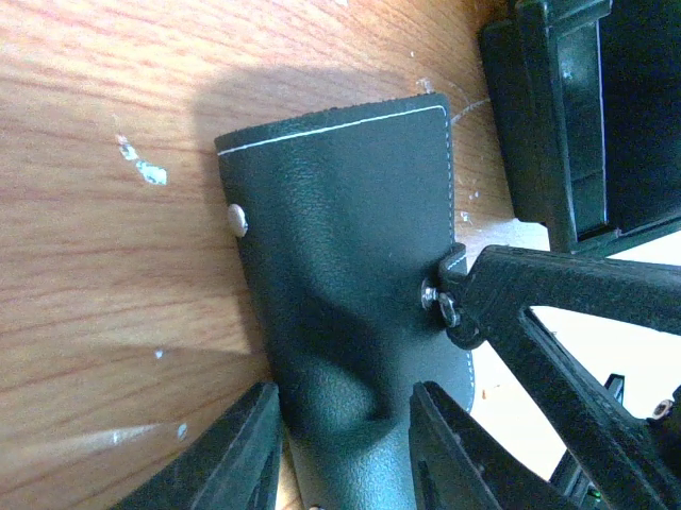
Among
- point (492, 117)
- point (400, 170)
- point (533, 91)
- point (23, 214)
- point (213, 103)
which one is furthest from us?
point (492, 117)

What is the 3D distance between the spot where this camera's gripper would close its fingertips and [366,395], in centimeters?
0.7

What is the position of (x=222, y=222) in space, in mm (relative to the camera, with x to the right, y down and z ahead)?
(-24, -7, 87)

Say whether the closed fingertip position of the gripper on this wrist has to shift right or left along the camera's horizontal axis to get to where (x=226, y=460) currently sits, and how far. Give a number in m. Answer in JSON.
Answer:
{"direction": "left", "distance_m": 0.018}

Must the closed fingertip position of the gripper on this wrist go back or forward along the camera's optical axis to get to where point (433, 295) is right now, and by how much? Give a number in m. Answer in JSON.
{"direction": "forward", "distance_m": 0.024}

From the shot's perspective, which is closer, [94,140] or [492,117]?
[94,140]

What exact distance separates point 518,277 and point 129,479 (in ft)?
0.29

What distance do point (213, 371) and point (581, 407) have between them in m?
0.08

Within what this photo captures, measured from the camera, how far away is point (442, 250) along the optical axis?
0.403ft

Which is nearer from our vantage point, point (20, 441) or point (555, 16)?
point (20, 441)

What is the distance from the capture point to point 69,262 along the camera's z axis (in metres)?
0.07

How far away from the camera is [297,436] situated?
0.10 m

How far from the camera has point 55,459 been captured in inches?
2.59

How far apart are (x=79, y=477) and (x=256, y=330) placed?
41 mm

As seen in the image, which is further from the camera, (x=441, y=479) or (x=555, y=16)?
(x=555, y=16)

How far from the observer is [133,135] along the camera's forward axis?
0.07 meters

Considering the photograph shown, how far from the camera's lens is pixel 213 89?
8.4cm

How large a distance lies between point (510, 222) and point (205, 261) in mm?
179

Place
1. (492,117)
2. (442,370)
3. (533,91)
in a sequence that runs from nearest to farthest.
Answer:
(442,370)
(533,91)
(492,117)

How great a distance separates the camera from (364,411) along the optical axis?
9.9 centimetres

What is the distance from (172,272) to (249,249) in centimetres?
1.5

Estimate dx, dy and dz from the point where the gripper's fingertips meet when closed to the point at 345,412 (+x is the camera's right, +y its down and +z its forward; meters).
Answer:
(0.001, 0.001, 0.000)

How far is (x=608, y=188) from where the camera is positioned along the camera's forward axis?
0.18 m

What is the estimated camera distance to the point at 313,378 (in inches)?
3.57

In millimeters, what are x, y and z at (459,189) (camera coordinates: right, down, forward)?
(50, -27, 170)

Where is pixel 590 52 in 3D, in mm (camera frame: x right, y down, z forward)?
(90, -72, 146)

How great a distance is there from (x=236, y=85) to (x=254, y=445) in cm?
7.2
